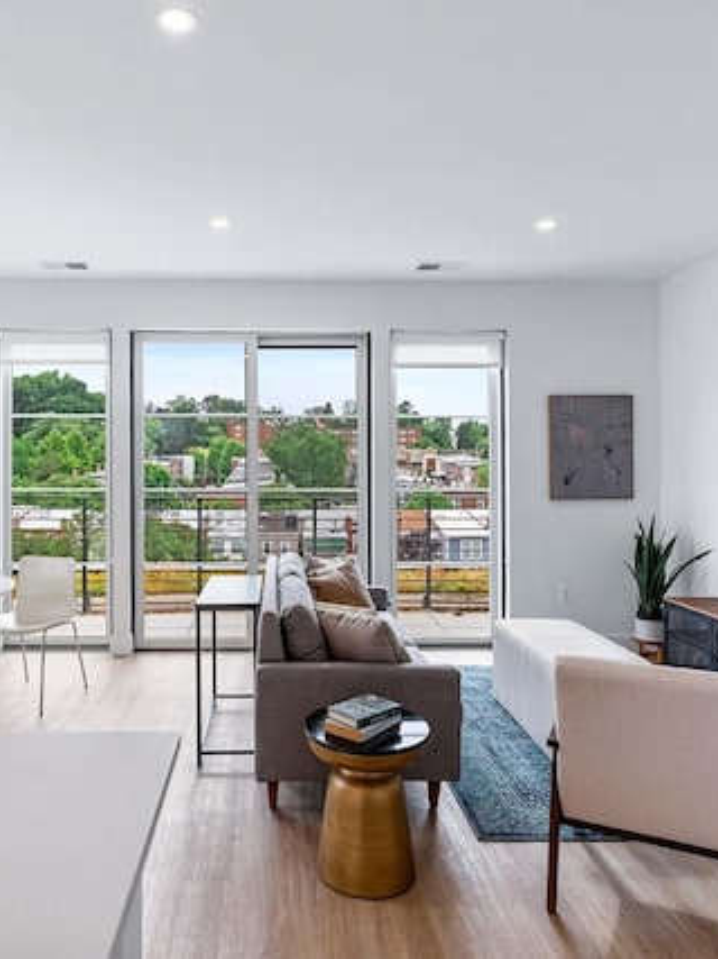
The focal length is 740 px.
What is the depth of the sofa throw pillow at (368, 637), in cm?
288.9
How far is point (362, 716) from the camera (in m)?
2.387
